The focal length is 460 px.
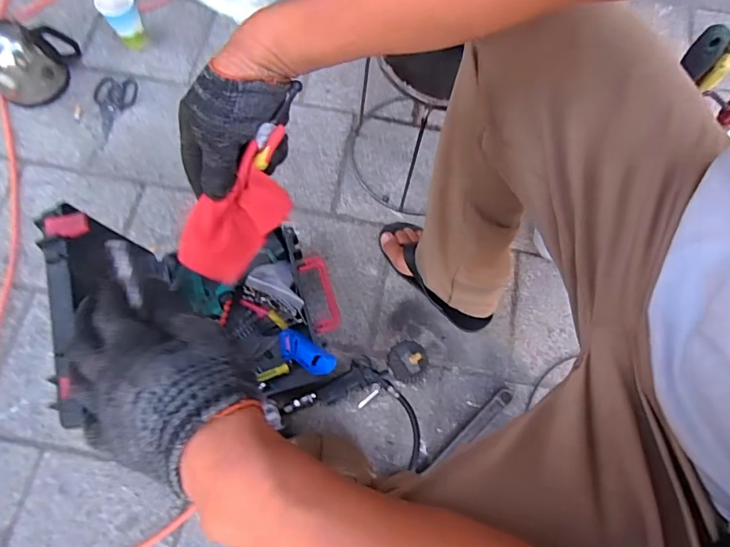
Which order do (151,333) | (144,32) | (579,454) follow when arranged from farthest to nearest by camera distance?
1. (144,32)
2. (579,454)
3. (151,333)

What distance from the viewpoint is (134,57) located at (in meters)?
0.999

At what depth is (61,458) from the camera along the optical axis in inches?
29.07

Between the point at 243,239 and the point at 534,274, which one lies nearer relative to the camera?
the point at 243,239

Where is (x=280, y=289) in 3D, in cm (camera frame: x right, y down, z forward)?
(-12.3, 2.4, 66.7)

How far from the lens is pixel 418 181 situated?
92.9 cm

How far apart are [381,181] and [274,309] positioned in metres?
0.349

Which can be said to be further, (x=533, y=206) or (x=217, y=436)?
(x=533, y=206)

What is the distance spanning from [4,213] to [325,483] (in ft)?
3.099

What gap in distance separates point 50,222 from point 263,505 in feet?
1.573

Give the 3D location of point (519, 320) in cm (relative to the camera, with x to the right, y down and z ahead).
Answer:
(28.6, 8.7, 84.9)

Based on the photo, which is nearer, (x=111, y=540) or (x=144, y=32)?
(x=111, y=540)

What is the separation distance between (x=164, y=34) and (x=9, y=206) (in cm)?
49.9

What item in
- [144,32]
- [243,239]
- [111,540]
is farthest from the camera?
[144,32]

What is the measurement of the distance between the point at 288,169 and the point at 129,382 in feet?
2.356

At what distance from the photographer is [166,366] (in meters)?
0.266

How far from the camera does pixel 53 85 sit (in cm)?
94.0

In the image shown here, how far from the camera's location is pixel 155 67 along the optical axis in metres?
1.000

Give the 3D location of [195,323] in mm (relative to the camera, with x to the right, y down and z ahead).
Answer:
(-110, 32, 296)

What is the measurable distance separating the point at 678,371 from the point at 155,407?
343 millimetres

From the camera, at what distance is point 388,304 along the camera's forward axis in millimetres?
848

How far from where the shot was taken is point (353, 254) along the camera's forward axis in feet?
2.884

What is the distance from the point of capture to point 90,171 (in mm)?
912
